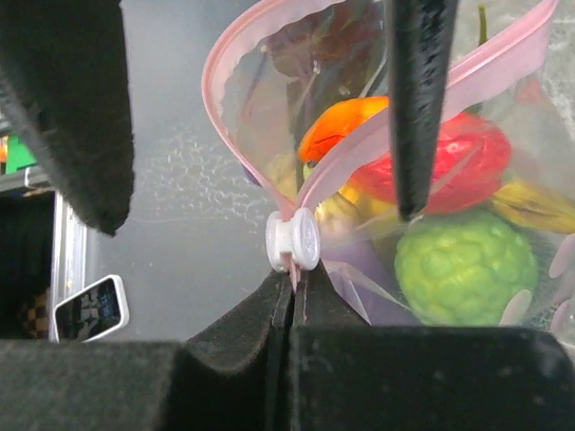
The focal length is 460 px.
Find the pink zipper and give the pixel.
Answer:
[498,59]

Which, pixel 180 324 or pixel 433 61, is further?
pixel 180 324

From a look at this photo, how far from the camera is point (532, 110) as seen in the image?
15.99 inches

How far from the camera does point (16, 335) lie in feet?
3.176

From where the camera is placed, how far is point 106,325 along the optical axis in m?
0.674

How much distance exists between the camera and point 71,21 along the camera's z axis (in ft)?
0.261

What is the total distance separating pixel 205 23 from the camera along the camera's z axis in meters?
0.647

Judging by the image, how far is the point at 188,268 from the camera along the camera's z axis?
0.613m

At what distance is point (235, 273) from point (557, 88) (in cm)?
40.2

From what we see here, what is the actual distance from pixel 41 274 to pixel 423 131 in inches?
39.17

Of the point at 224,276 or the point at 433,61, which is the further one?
the point at 224,276

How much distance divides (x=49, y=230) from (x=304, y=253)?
87.0cm

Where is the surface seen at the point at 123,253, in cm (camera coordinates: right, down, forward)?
(-23.8, 5.4, 68.6)

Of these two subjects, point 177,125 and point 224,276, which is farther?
point 177,125

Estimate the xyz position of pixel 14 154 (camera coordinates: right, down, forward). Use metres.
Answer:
(-0.510, -0.114, 0.888)

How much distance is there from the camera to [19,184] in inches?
32.31

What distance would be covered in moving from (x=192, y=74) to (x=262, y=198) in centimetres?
22.3

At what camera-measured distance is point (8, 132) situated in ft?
2.960
